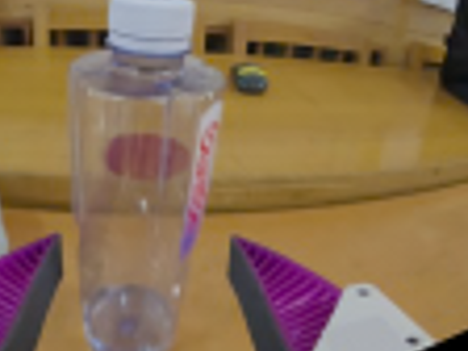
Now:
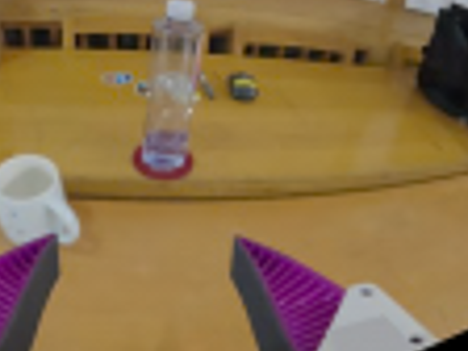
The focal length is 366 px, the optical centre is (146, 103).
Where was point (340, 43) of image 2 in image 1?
[354, 42]
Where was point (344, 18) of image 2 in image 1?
[356, 14]
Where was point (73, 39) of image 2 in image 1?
[47, 36]
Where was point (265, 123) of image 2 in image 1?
[281, 115]
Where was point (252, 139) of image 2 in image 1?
[267, 132]
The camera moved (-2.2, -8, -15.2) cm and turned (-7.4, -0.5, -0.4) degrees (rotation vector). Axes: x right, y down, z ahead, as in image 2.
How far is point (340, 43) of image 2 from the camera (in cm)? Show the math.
Match in image 1: (354, 42)
Lens distortion: too large to triangulate
Depth ≈ 92.9 cm
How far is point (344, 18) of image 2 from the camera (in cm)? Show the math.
Match in image 1: (356, 14)
Lens distortion: too large to triangulate
Depth ≈ 89.9 cm
